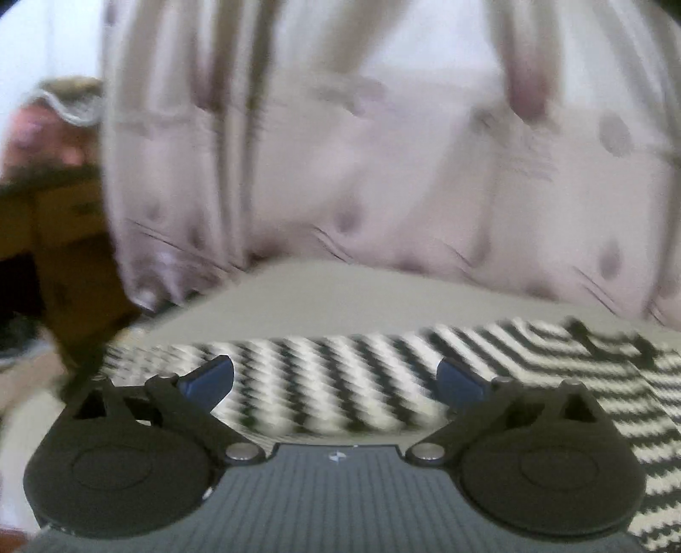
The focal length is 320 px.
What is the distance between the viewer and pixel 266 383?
0.276m

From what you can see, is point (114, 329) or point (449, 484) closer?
point (449, 484)

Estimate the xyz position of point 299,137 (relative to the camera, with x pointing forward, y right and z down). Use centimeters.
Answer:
(53.1, -6.7, -26.1)

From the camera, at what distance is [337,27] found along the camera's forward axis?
17.27 inches

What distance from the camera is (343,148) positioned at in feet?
1.810

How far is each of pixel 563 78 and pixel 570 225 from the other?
27.3cm

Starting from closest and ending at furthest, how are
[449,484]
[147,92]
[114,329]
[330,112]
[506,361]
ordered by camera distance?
[449,484]
[506,361]
[330,112]
[147,92]
[114,329]

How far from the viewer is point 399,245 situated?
1.972 ft

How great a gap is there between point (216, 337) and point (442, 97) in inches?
20.81

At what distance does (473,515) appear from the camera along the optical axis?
40 mm

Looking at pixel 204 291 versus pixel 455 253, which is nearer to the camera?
pixel 455 253

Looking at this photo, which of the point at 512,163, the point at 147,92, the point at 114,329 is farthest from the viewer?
the point at 114,329

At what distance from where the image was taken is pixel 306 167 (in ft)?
1.844

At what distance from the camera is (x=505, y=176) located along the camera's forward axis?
0.446 metres

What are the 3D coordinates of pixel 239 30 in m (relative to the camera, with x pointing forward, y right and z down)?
(0.461, -0.196, -0.502)

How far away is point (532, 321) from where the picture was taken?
0.425m

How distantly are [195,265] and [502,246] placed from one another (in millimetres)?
714

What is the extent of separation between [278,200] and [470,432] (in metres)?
0.576

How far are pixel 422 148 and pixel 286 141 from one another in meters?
0.247

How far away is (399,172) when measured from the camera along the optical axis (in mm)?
551

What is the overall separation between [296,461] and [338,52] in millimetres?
611

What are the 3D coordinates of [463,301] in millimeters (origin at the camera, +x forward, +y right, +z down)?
(486, 207, 34)

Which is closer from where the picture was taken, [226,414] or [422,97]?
[226,414]
